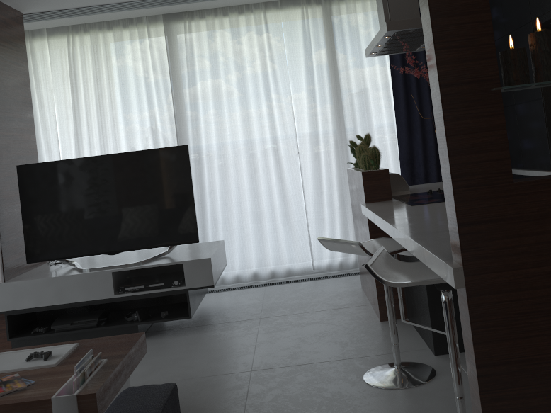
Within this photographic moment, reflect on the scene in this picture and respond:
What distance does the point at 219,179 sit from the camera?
584 centimetres

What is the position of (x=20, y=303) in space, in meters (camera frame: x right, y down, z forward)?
(-1.72, 0.64, 4.38)

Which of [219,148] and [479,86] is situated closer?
[479,86]

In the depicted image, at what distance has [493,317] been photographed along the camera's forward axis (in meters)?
1.81

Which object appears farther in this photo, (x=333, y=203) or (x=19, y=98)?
(x=333, y=203)

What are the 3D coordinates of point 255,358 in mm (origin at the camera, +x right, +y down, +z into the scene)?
(-114, 860, 3720)

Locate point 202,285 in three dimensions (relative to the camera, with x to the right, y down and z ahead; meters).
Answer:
(-0.49, 0.52, 4.34)

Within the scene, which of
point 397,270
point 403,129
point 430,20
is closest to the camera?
point 430,20

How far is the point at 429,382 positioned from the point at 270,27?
373 cm

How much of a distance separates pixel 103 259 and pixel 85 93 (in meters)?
1.75

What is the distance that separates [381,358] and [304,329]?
0.82m

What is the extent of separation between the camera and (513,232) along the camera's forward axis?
1792 millimetres

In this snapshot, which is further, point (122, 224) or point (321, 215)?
point (321, 215)

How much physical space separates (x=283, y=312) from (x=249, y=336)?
549 mm

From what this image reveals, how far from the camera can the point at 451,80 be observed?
5.77 feet

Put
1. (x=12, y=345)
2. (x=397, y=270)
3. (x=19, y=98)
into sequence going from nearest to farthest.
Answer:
(x=397, y=270)
(x=12, y=345)
(x=19, y=98)

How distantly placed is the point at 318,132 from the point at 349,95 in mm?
449

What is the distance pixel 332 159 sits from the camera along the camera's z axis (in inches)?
229

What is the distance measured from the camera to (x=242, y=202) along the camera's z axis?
19.1ft

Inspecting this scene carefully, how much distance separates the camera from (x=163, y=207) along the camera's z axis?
14.8ft

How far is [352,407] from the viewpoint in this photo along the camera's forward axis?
9.40 ft

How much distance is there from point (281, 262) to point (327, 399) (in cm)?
290

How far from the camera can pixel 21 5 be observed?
4.82 m
